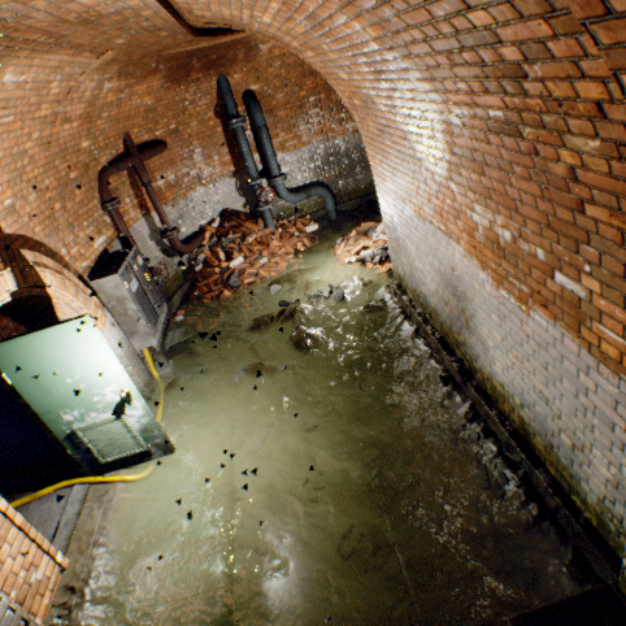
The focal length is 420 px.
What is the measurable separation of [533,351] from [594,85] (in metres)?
2.20

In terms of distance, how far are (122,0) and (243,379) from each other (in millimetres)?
4840

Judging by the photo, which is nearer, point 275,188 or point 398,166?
point 398,166

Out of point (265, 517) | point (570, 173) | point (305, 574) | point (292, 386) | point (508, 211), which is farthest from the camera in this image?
point (292, 386)

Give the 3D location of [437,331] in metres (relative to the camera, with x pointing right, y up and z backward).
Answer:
(1.66, -0.25, -5.52)

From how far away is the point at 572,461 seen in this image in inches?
123

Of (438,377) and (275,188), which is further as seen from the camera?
(275,188)

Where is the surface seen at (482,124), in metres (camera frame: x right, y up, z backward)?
(0.98, 1.10, -2.37)

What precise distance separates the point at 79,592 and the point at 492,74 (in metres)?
5.32

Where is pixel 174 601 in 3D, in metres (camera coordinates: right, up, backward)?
(-1.33, -2.77, -4.06)

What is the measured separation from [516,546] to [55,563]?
4387 millimetres

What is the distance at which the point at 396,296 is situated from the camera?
6.83 m

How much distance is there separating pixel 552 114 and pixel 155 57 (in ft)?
22.2

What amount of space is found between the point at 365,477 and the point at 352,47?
4276mm

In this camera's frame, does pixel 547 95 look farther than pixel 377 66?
No

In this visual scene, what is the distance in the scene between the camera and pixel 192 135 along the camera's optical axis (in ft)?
29.3

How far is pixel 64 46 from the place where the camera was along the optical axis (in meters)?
3.78

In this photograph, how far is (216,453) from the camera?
5.56 meters

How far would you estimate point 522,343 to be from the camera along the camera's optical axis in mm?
3275

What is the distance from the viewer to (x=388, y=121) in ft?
13.7

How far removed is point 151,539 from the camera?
4.61 metres

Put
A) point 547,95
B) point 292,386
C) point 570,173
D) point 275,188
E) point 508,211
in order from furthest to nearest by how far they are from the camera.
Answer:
point 275,188, point 292,386, point 508,211, point 570,173, point 547,95

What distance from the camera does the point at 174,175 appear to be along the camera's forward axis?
351 inches
